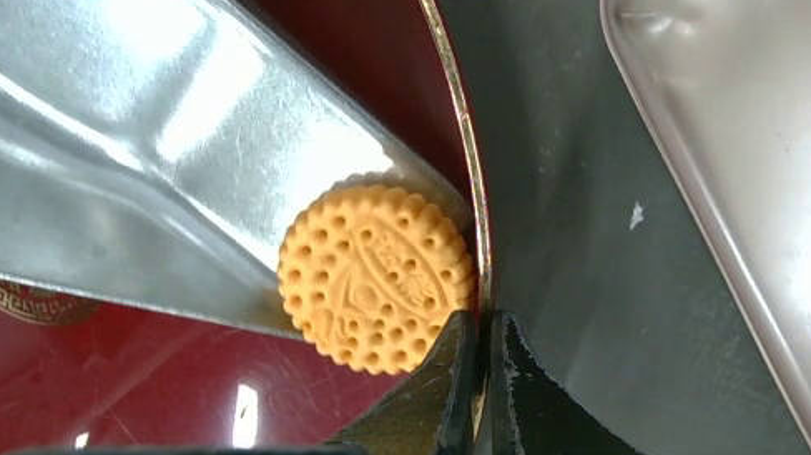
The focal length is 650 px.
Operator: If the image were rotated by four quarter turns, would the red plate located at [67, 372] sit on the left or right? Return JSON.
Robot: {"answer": "left"}
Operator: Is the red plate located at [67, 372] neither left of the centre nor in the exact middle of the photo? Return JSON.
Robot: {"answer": "no"}
